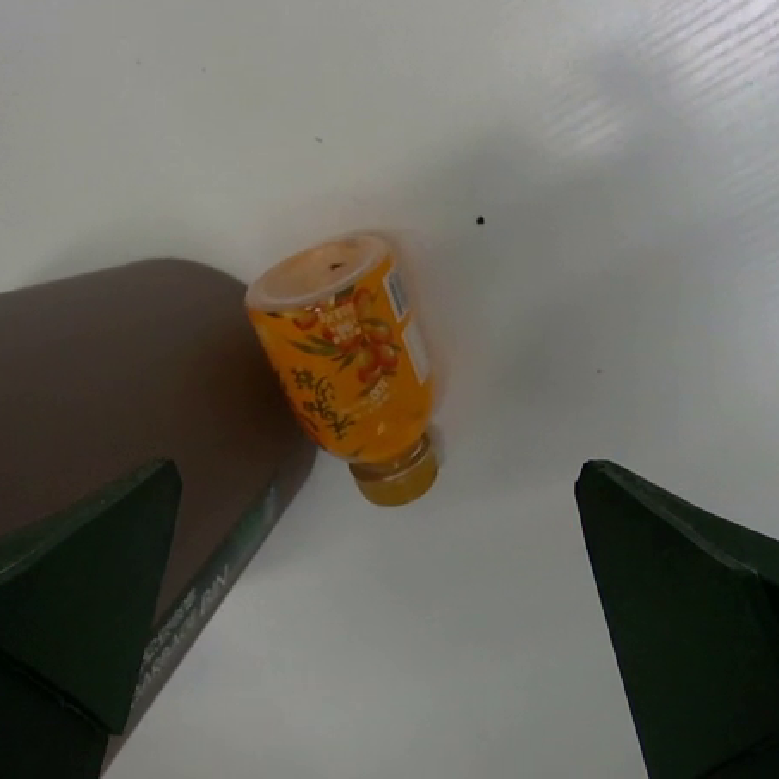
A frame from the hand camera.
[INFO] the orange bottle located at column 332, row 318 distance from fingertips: 11.6 centimetres
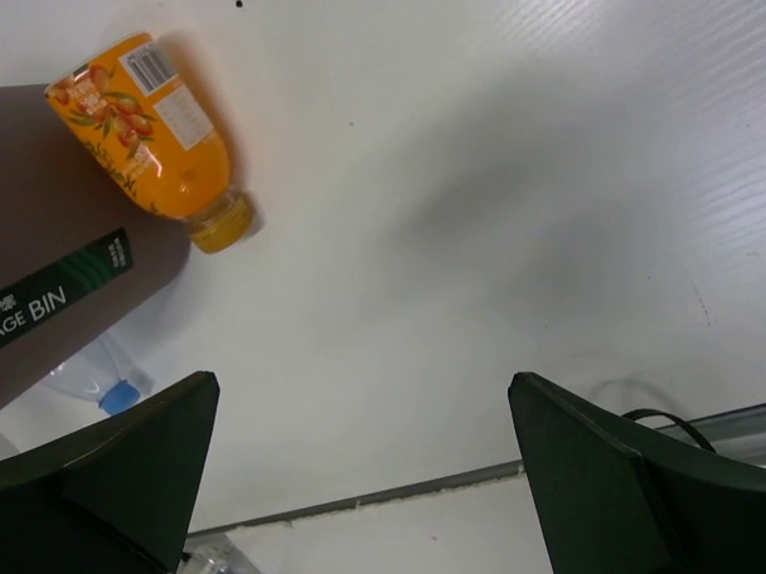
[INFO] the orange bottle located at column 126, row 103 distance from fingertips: 19.3 centimetres
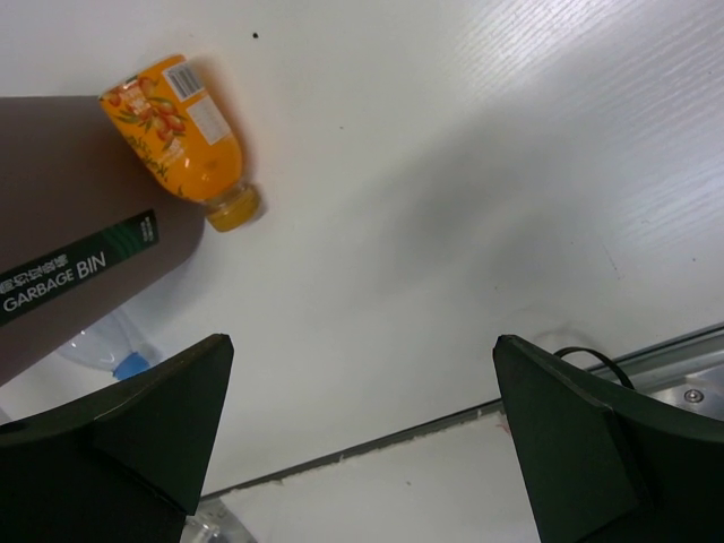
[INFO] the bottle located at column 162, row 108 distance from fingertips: 21.9 centimetres
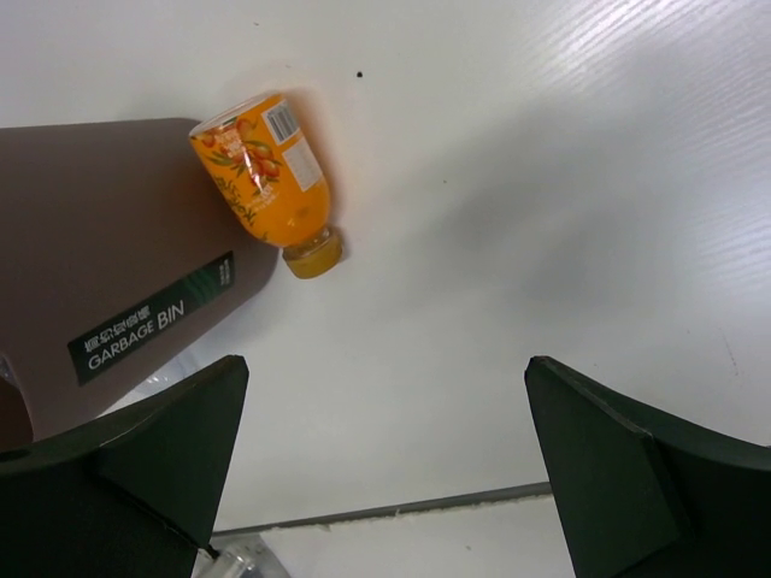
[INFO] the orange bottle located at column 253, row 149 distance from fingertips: 17.7 centimetres
